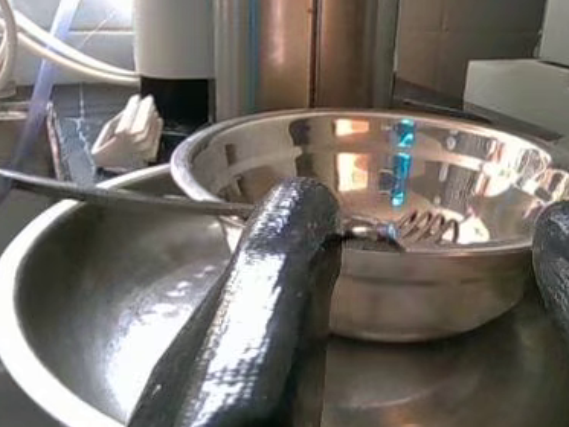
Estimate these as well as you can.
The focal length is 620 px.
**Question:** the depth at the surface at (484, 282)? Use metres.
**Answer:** About 0.167 metres.

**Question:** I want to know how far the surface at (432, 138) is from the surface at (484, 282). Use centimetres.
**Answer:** It comes to 9.1 centimetres.

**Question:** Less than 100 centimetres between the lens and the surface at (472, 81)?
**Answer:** Yep

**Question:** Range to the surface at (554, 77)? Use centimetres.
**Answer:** 51.5 centimetres.

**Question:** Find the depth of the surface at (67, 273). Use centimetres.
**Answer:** It's about 19.5 centimetres away.

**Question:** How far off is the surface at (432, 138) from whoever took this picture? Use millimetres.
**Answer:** It's 242 millimetres away.

